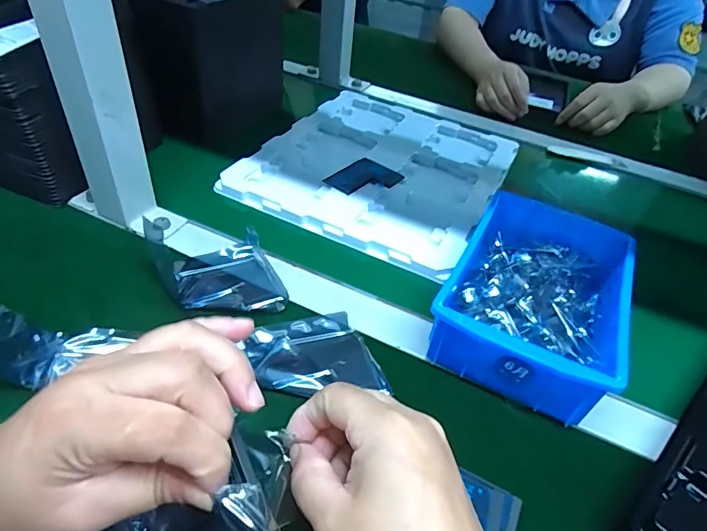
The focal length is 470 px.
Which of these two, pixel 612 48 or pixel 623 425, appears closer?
pixel 623 425

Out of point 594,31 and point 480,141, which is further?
point 594,31

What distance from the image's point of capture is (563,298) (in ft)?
1.273

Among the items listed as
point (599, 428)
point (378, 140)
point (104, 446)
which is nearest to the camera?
point (104, 446)

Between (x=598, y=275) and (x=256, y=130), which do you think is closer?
(x=598, y=275)

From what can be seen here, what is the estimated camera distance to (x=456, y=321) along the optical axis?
0.332m

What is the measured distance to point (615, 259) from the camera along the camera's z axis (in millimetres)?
425

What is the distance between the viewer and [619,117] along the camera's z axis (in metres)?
0.741

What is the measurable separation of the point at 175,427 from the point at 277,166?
0.441 m

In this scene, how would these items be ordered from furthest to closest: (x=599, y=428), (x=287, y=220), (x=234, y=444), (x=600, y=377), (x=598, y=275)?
(x=287, y=220) > (x=598, y=275) > (x=599, y=428) > (x=600, y=377) > (x=234, y=444)

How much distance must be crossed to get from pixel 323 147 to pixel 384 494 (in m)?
0.507

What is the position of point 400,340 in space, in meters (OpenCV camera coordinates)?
(0.040, 0.063, 0.396)

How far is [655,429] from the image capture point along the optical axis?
351 millimetres

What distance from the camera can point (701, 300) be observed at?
1.580 ft

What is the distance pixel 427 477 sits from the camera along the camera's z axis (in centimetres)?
18.5

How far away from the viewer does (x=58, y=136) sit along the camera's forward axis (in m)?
0.427

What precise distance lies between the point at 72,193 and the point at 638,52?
1.030 metres

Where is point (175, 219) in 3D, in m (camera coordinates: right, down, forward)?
(-0.181, -0.047, 0.477)

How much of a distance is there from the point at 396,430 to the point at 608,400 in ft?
0.831

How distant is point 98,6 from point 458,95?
2.712 feet

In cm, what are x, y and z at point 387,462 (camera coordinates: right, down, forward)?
(1.3, 7.8, 18.7)

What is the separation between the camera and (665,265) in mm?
518

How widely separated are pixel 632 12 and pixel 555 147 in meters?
0.458
